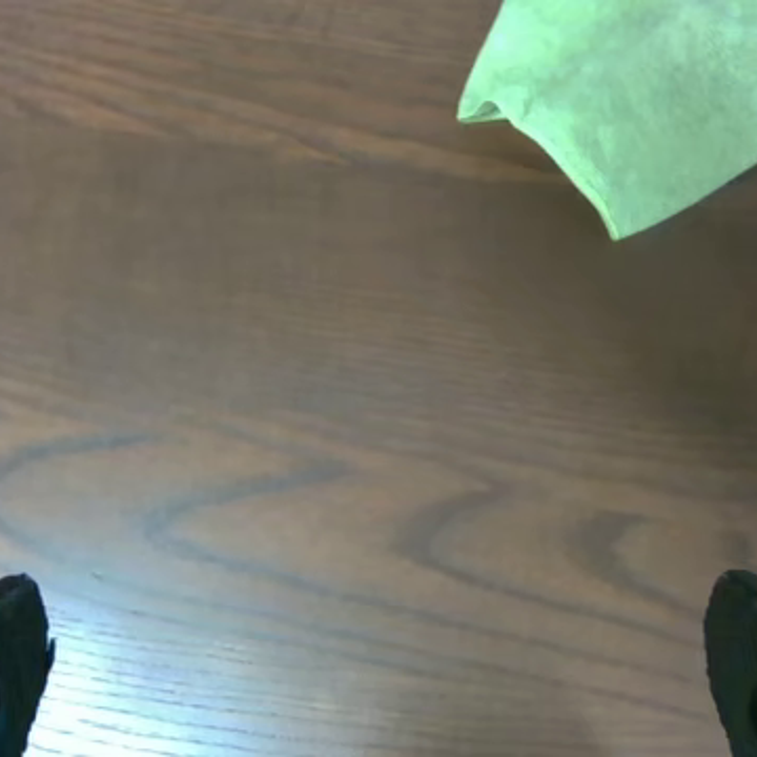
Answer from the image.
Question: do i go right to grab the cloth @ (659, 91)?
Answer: Yes

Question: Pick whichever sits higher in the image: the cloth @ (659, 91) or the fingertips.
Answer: The cloth @ (659, 91)

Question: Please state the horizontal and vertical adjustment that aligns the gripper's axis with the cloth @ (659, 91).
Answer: Right 15.9 cm, up 5.9 cm

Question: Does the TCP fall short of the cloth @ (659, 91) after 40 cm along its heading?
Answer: No

